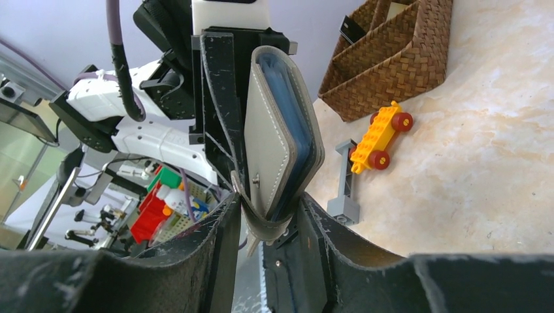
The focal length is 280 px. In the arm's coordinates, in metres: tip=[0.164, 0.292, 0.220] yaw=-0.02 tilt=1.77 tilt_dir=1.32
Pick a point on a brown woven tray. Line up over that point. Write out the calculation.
Brown woven tray: pixel (383, 70)
Where the gripper would land: (269, 197)
Offset right in the image ≈ 0.098 m
Offset up in the image ≈ 0.295 m
Image right, in the arm's axes = (cos(yaw), sin(yaw)) = (cos(-0.02), sin(-0.02)) = (1.000, -0.020)
Image up, in the arm's axes = (-sin(yaw), cos(yaw)) = (0.020, 1.000)
Move = offset right * image right + offset up * image up = 0.098 * (1.000, -0.020) + 0.295 * (0.020, 1.000) = (0.104, 0.293) m
Target = tip + move = (0.164, 0.292) + (0.104, 0.293) = (0.268, 0.585) m
Length of the move = sqrt(0.104^2 + 0.293^2) = 0.311 m
Lined up before the move (within 0.02 m)? 0.311 >= 0.02, so no
